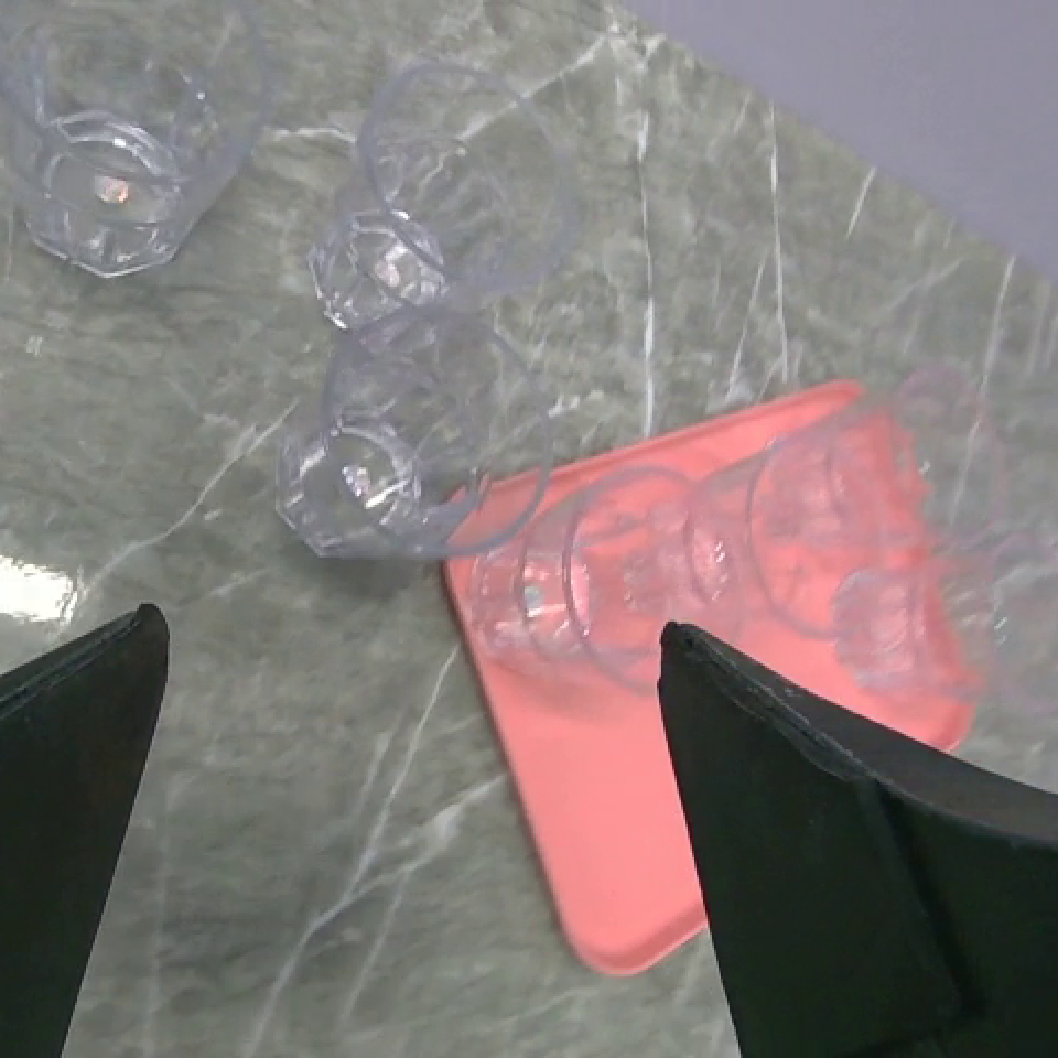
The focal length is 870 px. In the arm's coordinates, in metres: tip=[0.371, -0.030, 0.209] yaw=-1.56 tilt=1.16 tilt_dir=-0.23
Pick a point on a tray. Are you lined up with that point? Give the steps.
Tray: at (668, 838)
Where the gripper would land if lowered straight down: (181, 679)
Error right in the image: about 0.227 m
Error up in the image: about -0.066 m
Image right, in the arm's axes = (cos(yaw), sin(yaw)) = (cos(-1.56), sin(-1.56)) = (0.011, -1.000)
Image up, in the arm's axes = (-sin(yaw), cos(yaw)) = (1.000, 0.011)
Move = error right * image right + error up * image up = 0.227 * (0.011, -1.000) + (-0.066) * (1.000, 0.011) = (-0.064, -0.228) m
Target = tip + move = (0.371, -0.030) + (-0.064, -0.228) = (0.307, -0.258) m
Distance to move = sqrt((-0.064)^2 + (-0.228)^2) = 0.237 m
Lined up (within 0.02 m)? 0.237 >= 0.02, so no
